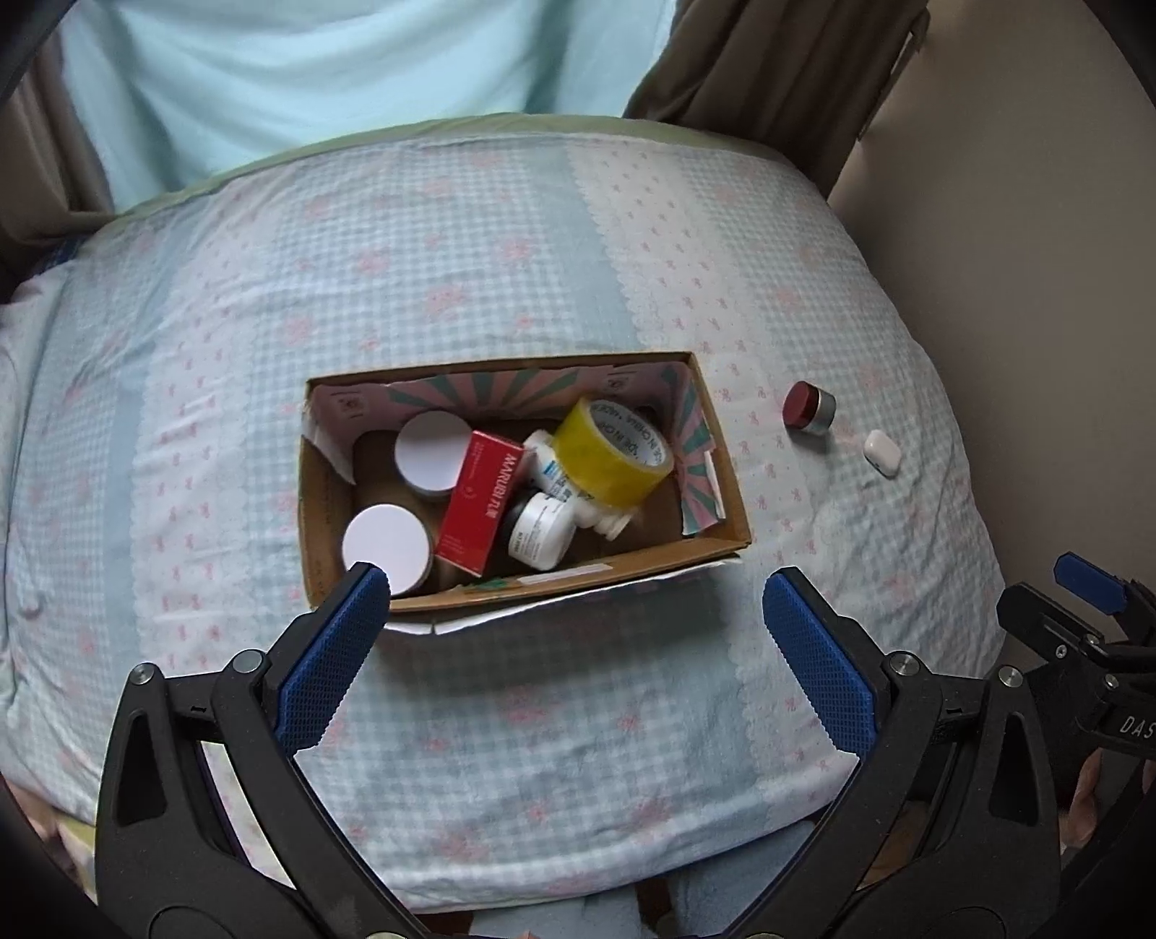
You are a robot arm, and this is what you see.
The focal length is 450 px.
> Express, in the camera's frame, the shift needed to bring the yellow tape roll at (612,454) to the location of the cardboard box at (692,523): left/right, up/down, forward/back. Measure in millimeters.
74 mm right; 61 mm down; 49 mm forward
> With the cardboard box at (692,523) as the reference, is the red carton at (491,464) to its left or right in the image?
left
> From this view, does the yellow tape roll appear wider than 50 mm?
yes
